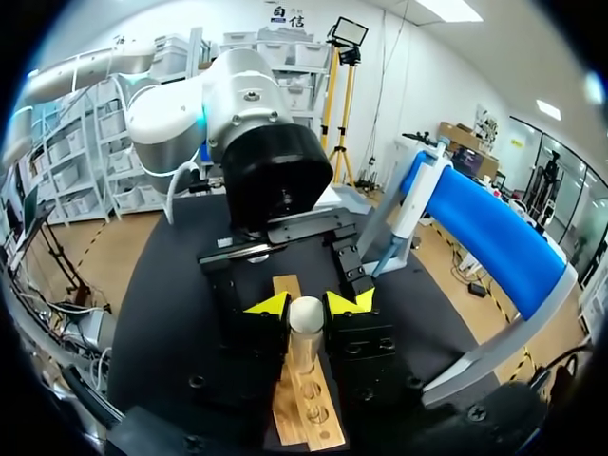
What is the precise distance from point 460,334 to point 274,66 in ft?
6.16

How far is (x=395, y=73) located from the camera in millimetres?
1875

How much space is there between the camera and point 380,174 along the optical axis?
2691 millimetres

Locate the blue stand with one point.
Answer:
[493,237]

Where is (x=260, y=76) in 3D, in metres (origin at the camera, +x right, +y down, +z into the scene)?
(-0.050, -0.155, 0.168)

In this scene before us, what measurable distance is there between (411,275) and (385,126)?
247.6 cm

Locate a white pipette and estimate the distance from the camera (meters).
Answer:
[410, 204], 0.225 meters

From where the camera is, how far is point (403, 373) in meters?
0.05

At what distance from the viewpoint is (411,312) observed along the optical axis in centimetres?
32.2

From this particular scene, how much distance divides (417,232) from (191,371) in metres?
2.18

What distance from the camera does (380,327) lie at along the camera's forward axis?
0.242 feet

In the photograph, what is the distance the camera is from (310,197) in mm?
135

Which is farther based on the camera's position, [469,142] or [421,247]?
[469,142]

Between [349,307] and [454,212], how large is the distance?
191 millimetres

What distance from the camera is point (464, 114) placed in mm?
2348

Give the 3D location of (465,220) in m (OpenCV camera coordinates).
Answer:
(0.180, -0.001, 0.178)

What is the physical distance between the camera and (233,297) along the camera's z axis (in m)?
0.13

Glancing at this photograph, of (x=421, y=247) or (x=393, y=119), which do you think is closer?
(x=421, y=247)

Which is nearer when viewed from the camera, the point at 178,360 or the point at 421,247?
the point at 178,360
